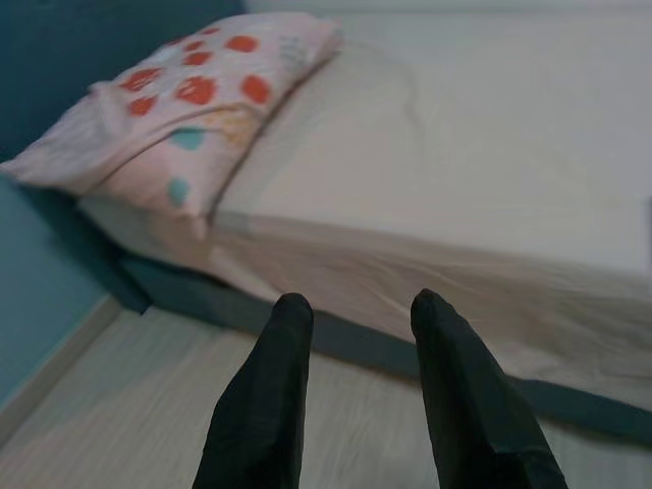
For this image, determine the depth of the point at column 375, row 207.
58.8 centimetres
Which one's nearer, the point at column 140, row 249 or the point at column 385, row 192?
the point at column 385, row 192
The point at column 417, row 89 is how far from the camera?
80.7 centimetres
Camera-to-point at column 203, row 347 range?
96.3 centimetres
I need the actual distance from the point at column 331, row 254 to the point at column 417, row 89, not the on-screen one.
42.0 centimetres
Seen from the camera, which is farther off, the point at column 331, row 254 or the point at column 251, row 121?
the point at column 251, row 121
